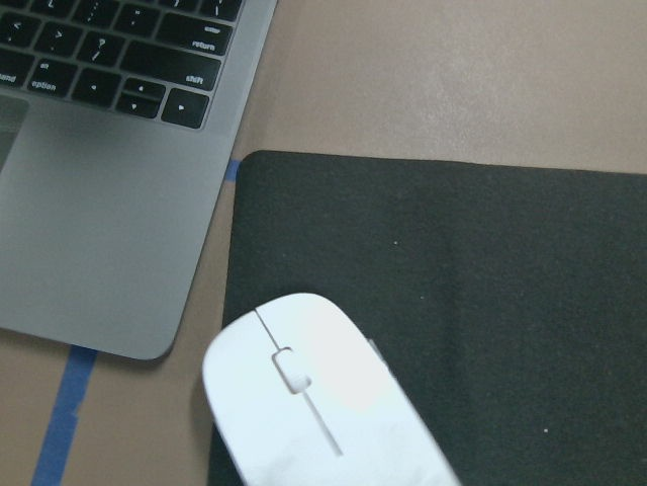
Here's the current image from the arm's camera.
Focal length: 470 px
- More than 40 centimetres between the camera and the spot at pixel (433, 18)?
A. No B. Yes
- A
- I'm trying to tell which is farther from the camera, the spot at pixel (594, 156) or the spot at pixel (364, 365).
A. the spot at pixel (594, 156) B. the spot at pixel (364, 365)
- A
- So how far away from us is the spot at pixel (314, 365) in this picture?
A. 29.9 centimetres B. 16.1 centimetres C. 8.7 centimetres
- B
- i need the depth for the spot at pixel (515, 412)
A. 4.9 centimetres B. 9.4 centimetres C. 18.0 centimetres
- C
- Tell me how far into the scene the spot at pixel (325, 250) sits, measured from the camera.
A. 19.3 centimetres B. 13.4 centimetres
- A
- I want to know how far the spot at pixel (433, 18) is from the spot at pixel (364, 365).
A. 10.5 centimetres B. 28.0 centimetres C. 6.4 centimetres D. 17.1 centimetres
- D
- Give the depth of the spot at pixel (60, 351) relative to the camera.
A. 17.5 centimetres B. 8.1 centimetres
- A
- Estimate the distance that separates the spot at pixel (594, 156) and the spot at pixel (325, 250).
A. 73.2 centimetres B. 23.4 centimetres C. 13.2 centimetres D. 41.4 centimetres
- C
